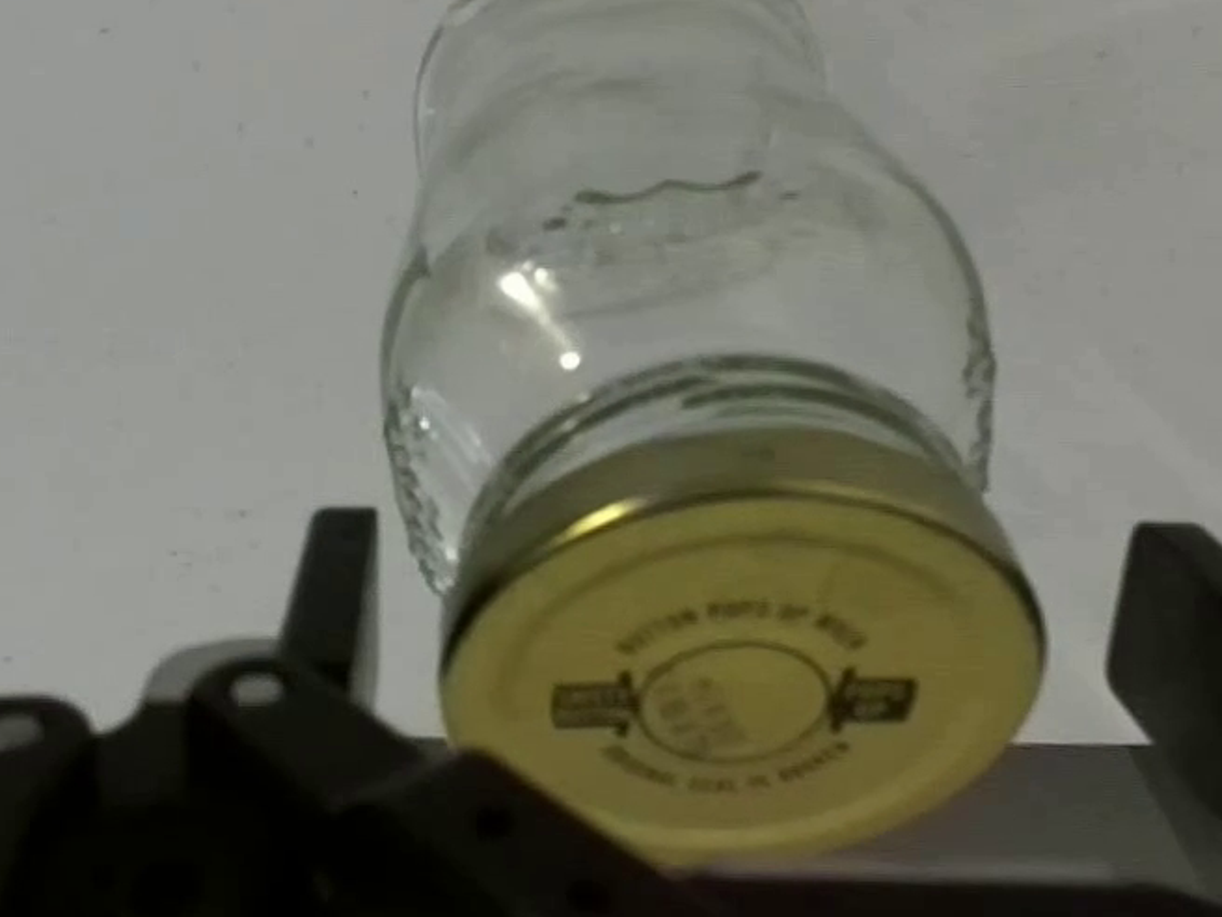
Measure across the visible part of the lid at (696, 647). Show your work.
True span ≈ 7.2 cm
Edges: (443, 668), (1037, 620)
Span in the image = √((1037 - 443)² + (668 - 620)²) = 596 px
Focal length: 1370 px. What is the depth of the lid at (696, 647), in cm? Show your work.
Depth = focal length · true span / span in the image = 1370 · 7.2 / 596 = 16.6 cm
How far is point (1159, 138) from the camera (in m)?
0.302
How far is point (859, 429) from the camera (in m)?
0.169
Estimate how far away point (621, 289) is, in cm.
19.3
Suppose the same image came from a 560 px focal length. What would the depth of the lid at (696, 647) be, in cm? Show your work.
Depth = focal length · true span / span in the image = 560 · 7.2 / 596 = 6.8 cm
